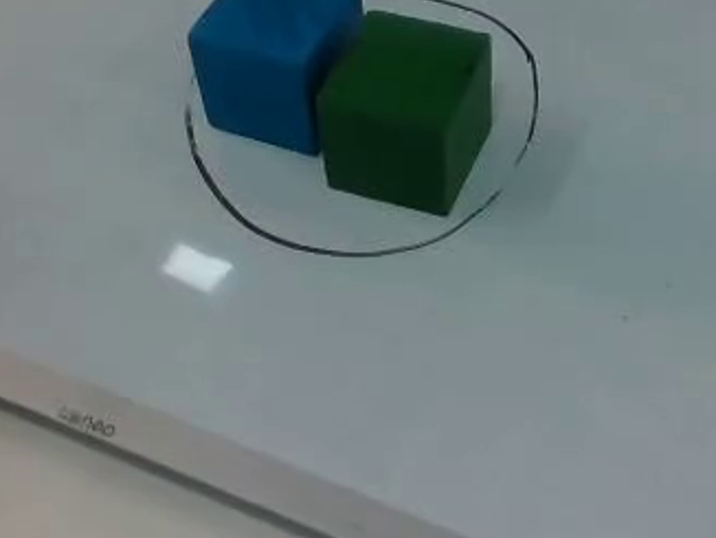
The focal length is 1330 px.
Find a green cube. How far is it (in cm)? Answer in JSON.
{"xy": [405, 99], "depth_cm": 46.9}
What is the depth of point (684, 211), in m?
0.494
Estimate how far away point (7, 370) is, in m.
0.470
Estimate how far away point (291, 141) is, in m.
0.516
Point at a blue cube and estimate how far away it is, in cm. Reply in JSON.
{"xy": [266, 42], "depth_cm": 49.1}
